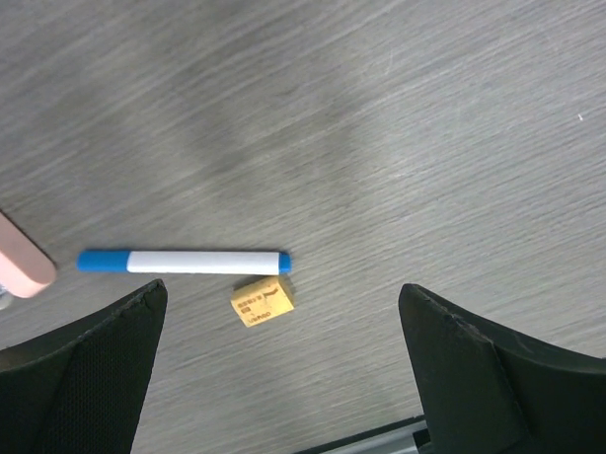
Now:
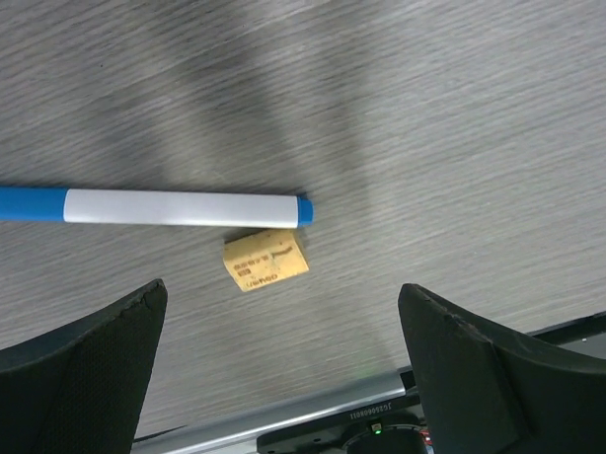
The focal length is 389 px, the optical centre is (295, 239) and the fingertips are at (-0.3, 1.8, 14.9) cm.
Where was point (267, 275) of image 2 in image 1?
[263, 313]
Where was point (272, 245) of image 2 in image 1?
[263, 287]
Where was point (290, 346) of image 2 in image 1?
[297, 389]
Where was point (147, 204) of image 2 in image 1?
[179, 260]
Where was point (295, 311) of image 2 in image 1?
[295, 352]
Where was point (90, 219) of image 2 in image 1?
[143, 270]
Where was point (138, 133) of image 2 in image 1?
[175, 213]
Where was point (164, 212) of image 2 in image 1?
[190, 265]
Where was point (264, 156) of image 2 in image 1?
[254, 225]
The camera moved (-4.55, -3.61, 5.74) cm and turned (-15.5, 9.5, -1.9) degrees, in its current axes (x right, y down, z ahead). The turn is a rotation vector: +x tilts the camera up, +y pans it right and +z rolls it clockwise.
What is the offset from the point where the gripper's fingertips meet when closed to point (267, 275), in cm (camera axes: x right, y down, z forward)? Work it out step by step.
Same point in image 1: (263, 313)
Lens distortion: small
With the camera's turn undone = (263, 313) rotated by (15.5, -9.5, 1.9) degrees = (196, 205)
Parallax in x = 196 - 267 = -71 px
Pixels from centre = 196 - 295 = -99 px
Depth = (focal length × move right - pixels from centre × move ahead) / parallax = (389 × (-4.55) - (-99) × 5.74) / (-71) = (-1769.95 - (-568.26)) / (-71) = -1201.69 / (-71) = 16.9 cm
Right of the camera = (x - centre x) × depth / focal length = (267 - 295) × 16.9 / 389 = -1.2 cm
Down from the camera = (y - centre y) × depth / focal length = (275 - 239) × 16.9 / 389 = 1.6 cm
From the fingertips = (right, down, depth) - fingertips = (-1.2, 1.6, 16.9) - (-0.3, 1.8, 14.9) = (-0.9, -0.2, 2.0) cm
Between the fingers? maybe
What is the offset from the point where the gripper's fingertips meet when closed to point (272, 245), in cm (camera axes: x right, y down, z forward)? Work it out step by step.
Same point in image 1: (263, 287)
Lens distortion: small
With the camera's turn undone = (263, 287) rotated by (15.5, -9.5, 1.9) degrees = (196, 178)
Parallax in x = 196 - 272 = -76 px
Pixels from centre = 196 - 295 = -99 px
Depth = (focal length × move right - pixels from centre × move ahead) / parallax = (389 × (-4.55) - (-99) × 5.74) / (-76) = (-1769.95 - (-568.26)) / (-76) = -1201.69 / (-76) = 15.8 cm
Right of the camera = (x - centre x) × depth / focal length = (272 - 295) × 15.8 / 389 = -0.9 cm
Down from the camera = (y - centre y) × depth / focal length = (245 - 239) × 15.8 / 389 = 0.2 cm
From the fingertips = (right, down, depth) - fingertips = (-0.9, 0.2, 15.8) - (-0.3, 1.8, 14.9) = (-0.6, -1.6, 0.9) cm
Between the fingers? no
